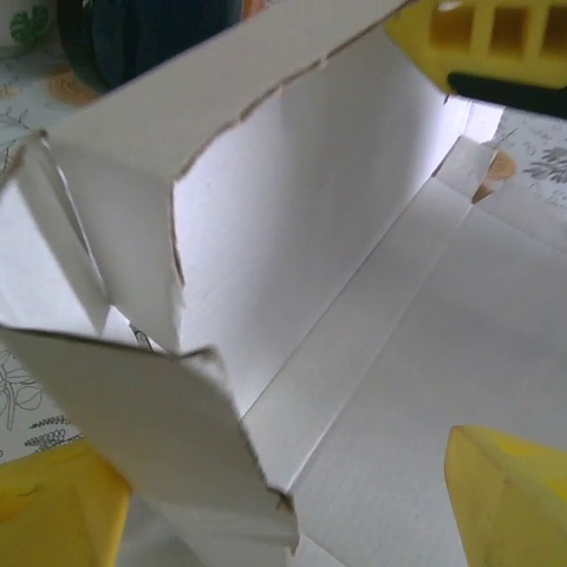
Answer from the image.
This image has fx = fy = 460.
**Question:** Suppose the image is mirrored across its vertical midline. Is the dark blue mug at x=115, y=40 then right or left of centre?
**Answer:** right

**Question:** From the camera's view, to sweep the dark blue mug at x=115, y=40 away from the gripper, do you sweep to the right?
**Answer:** no

